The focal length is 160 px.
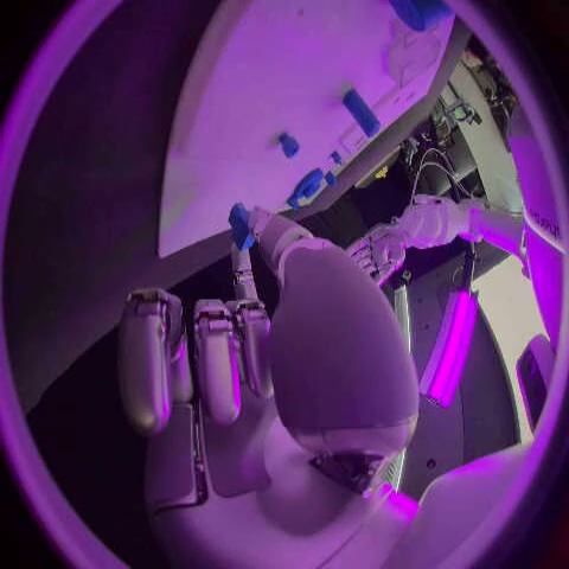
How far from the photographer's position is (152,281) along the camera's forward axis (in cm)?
17.8

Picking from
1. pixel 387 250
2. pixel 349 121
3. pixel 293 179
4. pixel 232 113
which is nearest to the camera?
pixel 232 113

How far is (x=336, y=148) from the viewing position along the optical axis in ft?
0.69

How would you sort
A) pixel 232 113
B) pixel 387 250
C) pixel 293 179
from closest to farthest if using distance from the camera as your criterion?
1. pixel 232 113
2. pixel 293 179
3. pixel 387 250

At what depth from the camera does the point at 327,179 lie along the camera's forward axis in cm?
30.5

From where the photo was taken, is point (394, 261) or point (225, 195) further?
point (394, 261)

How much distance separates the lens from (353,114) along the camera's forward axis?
3.94 inches

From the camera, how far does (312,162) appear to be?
20.7 centimetres

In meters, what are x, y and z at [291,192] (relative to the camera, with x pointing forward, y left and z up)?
(0.265, -0.020, 0.130)

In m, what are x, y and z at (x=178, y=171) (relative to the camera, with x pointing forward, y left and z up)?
(0.085, 0.068, 0.061)

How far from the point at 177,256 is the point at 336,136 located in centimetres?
24.5

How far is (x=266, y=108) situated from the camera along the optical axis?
7.6 cm

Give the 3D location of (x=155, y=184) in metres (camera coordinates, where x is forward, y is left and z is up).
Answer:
(0.083, 0.086, 0.056)

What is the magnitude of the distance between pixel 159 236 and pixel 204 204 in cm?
5.0

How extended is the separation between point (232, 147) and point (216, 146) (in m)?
0.01

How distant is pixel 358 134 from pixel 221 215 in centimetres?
23.4

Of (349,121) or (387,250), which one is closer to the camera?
(349,121)

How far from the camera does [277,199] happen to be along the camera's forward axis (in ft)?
0.84

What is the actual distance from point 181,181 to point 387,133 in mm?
444

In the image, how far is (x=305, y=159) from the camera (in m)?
0.18

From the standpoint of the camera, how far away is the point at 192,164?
89 mm

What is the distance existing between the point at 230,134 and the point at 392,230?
0.36m
